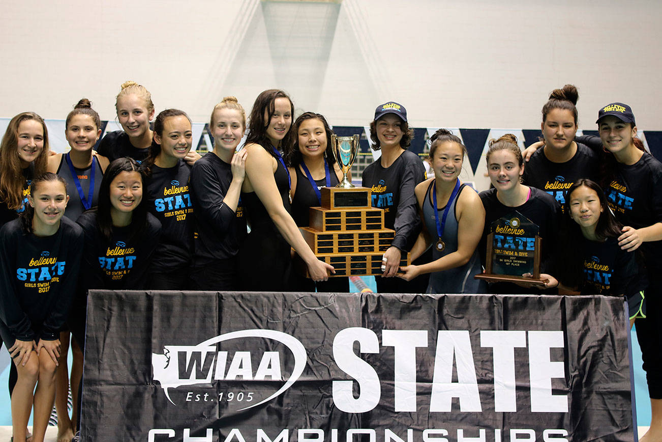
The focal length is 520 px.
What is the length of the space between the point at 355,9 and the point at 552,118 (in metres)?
6.12

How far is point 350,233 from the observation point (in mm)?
2885

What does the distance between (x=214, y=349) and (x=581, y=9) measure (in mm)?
9001

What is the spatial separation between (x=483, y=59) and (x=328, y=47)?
8.60ft

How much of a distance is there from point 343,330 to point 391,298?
0.27 m

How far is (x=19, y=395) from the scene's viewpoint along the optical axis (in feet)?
8.98

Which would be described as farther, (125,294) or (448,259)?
(448,259)

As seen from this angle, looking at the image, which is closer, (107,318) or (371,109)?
(107,318)

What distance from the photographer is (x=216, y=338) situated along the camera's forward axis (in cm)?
241

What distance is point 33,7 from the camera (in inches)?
313

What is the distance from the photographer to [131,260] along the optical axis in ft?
9.15

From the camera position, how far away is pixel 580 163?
10.9ft

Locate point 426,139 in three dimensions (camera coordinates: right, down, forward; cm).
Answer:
(153, -130, 833)

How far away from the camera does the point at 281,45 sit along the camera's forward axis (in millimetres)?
8539

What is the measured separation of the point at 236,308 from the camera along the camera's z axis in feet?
8.04

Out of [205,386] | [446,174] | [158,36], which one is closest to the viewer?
[205,386]

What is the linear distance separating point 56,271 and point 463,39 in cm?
780

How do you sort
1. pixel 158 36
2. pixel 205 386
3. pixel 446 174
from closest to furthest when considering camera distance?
pixel 205 386, pixel 446 174, pixel 158 36

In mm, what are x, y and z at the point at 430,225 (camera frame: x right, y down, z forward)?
(585, 28, 3051)

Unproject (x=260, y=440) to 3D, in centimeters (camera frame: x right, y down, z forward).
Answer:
(-32, 99, 235)

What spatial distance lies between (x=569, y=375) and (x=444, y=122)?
22.6 feet

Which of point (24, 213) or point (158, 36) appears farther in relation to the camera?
point (158, 36)

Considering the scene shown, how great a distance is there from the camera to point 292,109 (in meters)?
3.07
